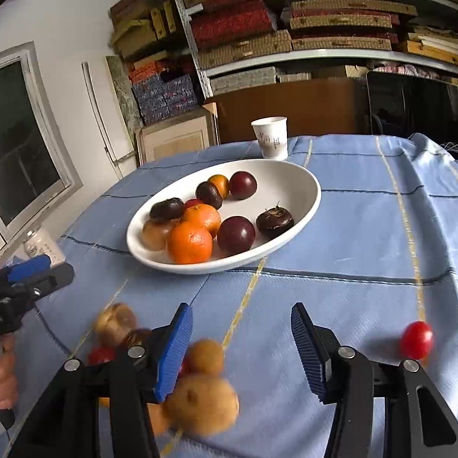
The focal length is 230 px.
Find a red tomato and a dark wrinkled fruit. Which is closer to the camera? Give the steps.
Red tomato: at (418, 338), depth ≈ 11.2 cm
Dark wrinkled fruit: at (207, 191), depth ≈ 29.3 cm
Depths: 11.2 < 29.3
Answer: red tomato
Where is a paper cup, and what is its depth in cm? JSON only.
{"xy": [271, 130], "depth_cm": 39.9}
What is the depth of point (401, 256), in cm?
19.2
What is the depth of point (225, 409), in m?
0.11
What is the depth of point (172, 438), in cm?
11.8
